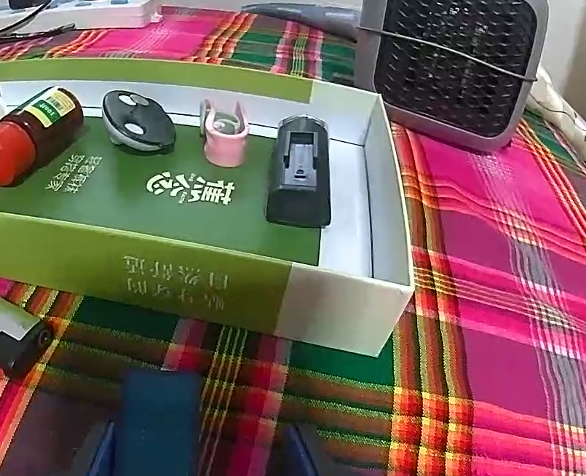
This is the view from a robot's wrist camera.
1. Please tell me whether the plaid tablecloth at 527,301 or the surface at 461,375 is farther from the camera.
The plaid tablecloth at 527,301 is further.
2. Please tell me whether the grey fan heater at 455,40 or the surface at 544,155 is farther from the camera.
The surface at 544,155 is further.
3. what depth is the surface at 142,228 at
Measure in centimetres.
About 17.5 centimetres.
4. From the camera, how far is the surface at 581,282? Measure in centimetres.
That's 21.3 centimetres.
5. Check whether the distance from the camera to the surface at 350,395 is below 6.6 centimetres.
Nope.
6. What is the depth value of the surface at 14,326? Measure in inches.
About 4.7 inches.
